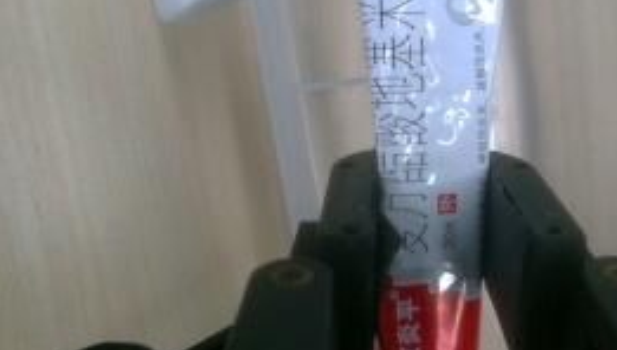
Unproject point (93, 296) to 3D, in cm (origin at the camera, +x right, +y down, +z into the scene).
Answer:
(-9.0, 5.2, 23.5)

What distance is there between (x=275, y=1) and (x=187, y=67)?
45 mm

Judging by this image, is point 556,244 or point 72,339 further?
point 72,339

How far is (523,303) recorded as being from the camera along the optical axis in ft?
0.237

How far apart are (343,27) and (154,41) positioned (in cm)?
7.6

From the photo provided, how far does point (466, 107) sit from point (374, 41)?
0.018 m

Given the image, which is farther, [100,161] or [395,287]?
[100,161]

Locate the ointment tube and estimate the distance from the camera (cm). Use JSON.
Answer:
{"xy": [436, 147], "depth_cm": 8.2}

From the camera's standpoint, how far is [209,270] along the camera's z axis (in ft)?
0.759

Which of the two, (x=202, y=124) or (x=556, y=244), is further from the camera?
(x=202, y=124)

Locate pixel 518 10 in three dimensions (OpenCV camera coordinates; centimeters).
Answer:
(8.9, -6.9, 20.5)

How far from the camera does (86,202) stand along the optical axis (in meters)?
0.228

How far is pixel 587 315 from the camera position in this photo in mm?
63

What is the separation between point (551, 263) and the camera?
0.226 feet

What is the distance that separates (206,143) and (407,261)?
0.150m

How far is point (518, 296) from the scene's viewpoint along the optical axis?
73 millimetres

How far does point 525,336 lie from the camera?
0.073 metres

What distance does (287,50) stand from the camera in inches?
8.39
